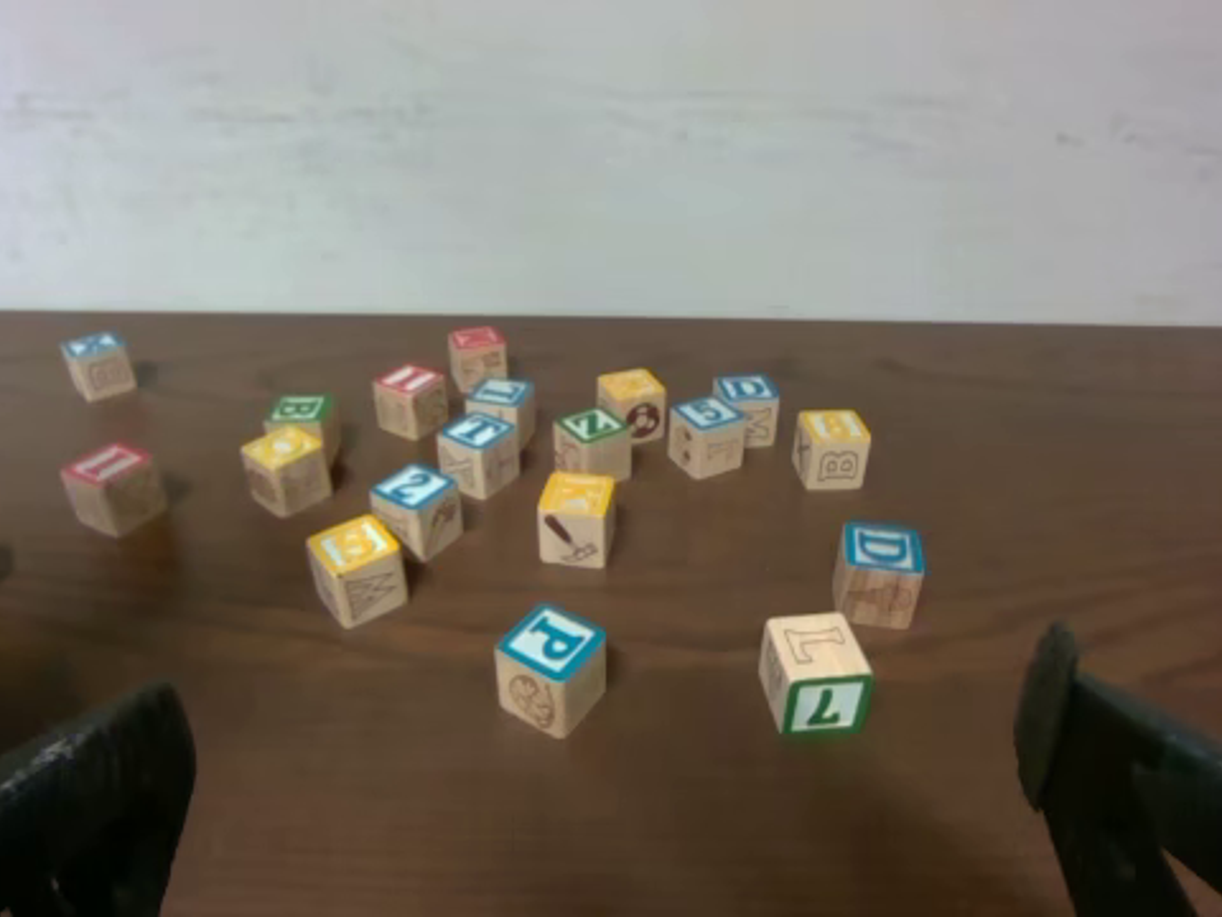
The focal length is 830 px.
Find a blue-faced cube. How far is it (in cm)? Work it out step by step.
Pixel: (551, 650)
Endpoints: (524, 721), (577, 616)
Size in pixels = sqrt((577 - 524)**2 + (721 - 616)**2) = 118 px
Real size ~ 4.2 cm
Distance from the camera = focal length * real size / size in pixels = 830 * 4.2 / 118 = 29.5 cm
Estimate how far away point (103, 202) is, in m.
0.585
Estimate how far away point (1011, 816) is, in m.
0.266
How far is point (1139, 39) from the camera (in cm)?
50.9
